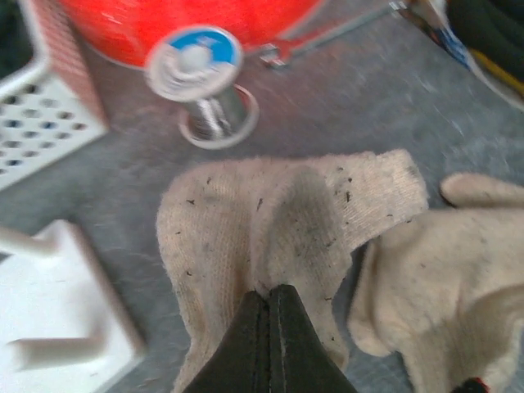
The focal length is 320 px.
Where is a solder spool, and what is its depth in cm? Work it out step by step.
Location: (193, 67)
Edge pixels: (183, 28), (218, 148)
Size in the image = sqrt((218 - 183)^2 + (148 - 28)^2) = 125 px
Physical size: about 8.7 cm
Depth = focal length * physical size / size in the image = 320 * 8.7 / 125 = 22.3 cm
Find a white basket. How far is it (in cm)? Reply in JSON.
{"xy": [51, 114], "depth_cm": 23.1}
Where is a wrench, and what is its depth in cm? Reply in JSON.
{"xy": [277, 53], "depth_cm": 27.4}
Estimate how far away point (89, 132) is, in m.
0.26
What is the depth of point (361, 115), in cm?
24.2
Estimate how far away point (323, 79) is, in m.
0.26
